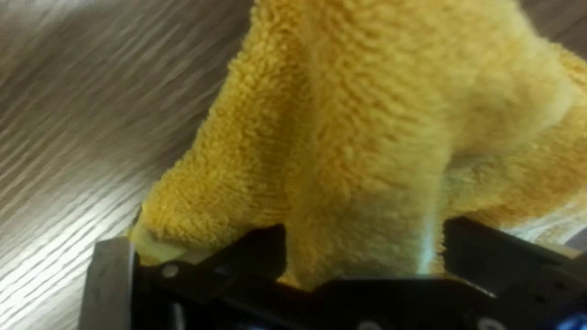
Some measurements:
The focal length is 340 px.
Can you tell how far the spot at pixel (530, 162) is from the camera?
Depth: 0.114 meters.
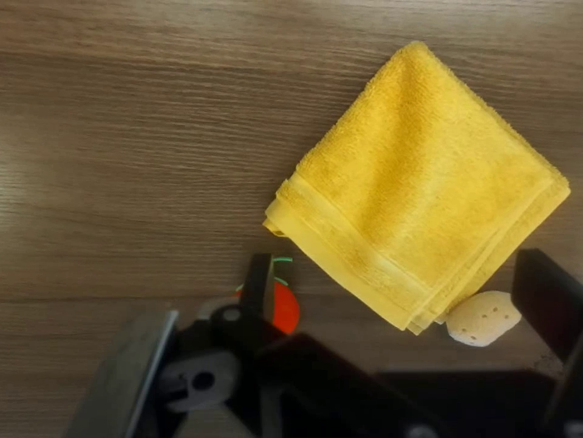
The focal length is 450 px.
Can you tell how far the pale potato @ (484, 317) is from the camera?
Depth: 0.361 meters.
